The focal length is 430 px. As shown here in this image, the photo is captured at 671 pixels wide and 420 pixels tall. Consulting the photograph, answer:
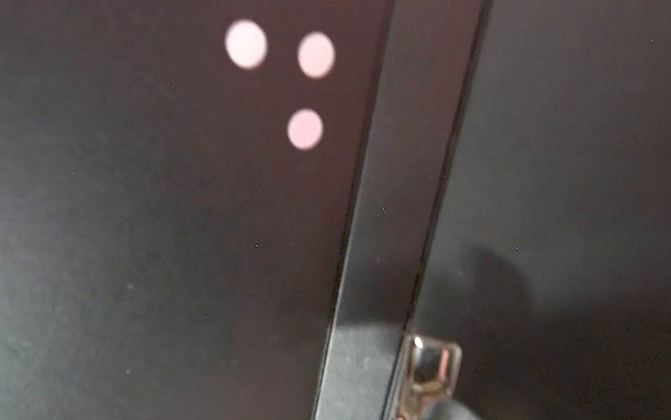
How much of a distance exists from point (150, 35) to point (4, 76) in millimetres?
27

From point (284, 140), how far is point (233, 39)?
0.023 meters

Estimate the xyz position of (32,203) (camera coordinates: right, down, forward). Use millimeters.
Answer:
(-61, -1, 81)

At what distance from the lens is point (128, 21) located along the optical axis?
77mm

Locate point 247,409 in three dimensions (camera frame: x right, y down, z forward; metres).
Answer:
(-0.024, 0.050, 0.112)

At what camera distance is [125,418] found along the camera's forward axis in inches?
4.04

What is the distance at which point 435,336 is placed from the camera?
0.108 meters

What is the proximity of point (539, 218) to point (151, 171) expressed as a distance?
0.081m

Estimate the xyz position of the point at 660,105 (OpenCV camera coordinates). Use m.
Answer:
(0.055, -0.017, 0.080)

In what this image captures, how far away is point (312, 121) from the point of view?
0.097 meters

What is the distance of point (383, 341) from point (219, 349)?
0.042 meters

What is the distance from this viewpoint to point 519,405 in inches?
3.86

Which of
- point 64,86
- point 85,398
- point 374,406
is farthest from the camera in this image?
point 374,406

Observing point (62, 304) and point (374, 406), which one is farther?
point (374, 406)

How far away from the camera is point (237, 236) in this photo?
98mm

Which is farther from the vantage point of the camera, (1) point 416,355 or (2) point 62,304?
(1) point 416,355

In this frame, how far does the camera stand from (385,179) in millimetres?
106

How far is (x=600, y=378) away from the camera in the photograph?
88 mm

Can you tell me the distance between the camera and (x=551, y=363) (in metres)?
0.094

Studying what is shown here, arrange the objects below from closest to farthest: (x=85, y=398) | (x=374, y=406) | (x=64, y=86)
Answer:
1. (x=64, y=86)
2. (x=85, y=398)
3. (x=374, y=406)

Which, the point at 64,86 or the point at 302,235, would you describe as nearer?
the point at 64,86

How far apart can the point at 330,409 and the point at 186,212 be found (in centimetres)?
6.6

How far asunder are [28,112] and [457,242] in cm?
9.4
